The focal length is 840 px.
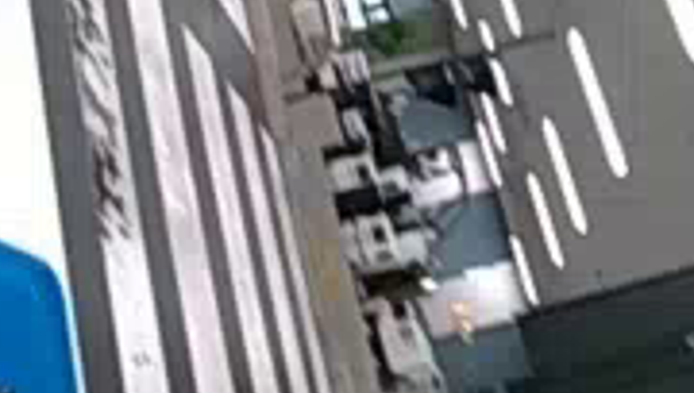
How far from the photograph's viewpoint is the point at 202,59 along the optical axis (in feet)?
16.513

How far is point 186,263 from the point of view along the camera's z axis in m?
3.643

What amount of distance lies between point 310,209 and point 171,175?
4012 mm

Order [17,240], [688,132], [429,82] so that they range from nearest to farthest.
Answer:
[17,240] → [688,132] → [429,82]

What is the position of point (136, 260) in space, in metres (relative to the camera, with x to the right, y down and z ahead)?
(-0.776, 0.233, 3.051)

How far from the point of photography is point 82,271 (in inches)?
99.94

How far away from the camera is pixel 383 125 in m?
9.907

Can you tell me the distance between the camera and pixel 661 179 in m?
5.866

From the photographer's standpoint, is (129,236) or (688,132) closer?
(129,236)

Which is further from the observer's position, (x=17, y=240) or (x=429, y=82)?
(x=429, y=82)

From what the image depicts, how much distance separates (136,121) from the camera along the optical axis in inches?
135.55

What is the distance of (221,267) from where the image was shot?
13.655 ft

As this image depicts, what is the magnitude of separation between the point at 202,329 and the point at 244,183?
1880mm

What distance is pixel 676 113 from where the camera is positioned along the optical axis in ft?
17.208

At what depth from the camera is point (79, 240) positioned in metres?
2.576

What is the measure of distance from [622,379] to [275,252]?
166.78 inches

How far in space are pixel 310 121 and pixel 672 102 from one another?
3312mm

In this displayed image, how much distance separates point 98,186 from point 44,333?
2.507 m

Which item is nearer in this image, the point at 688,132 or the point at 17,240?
the point at 17,240

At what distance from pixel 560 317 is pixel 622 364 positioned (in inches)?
6.16

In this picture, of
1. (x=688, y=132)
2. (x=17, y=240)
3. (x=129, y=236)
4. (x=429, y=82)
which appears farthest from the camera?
(x=429, y=82)

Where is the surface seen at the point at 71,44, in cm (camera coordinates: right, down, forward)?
(-99.4, -54.9, 294.7)

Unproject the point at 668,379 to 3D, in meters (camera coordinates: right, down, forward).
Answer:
(0.590, 0.337, 1.580)
